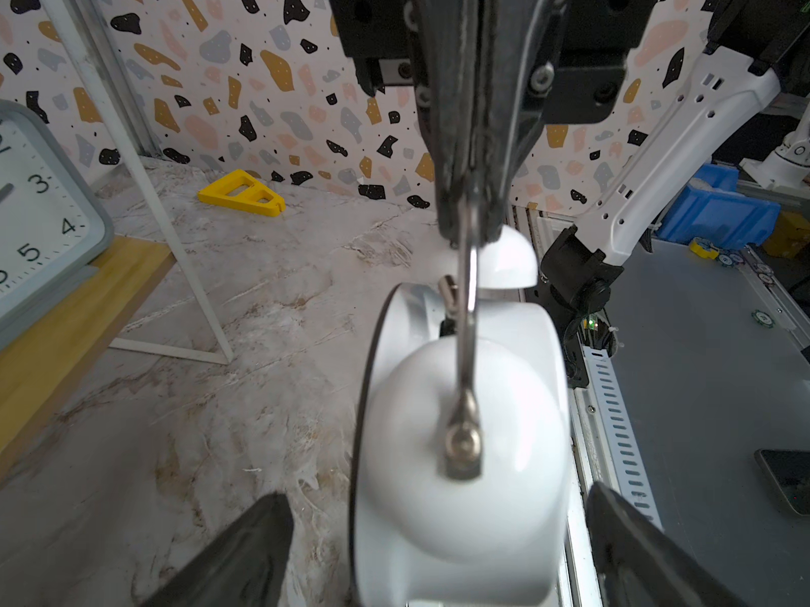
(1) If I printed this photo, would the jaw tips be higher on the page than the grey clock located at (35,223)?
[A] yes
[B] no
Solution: B
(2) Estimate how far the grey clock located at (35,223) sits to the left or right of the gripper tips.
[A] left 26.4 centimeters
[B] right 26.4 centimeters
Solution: A
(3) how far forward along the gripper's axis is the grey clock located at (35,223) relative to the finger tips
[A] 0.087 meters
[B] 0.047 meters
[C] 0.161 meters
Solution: C
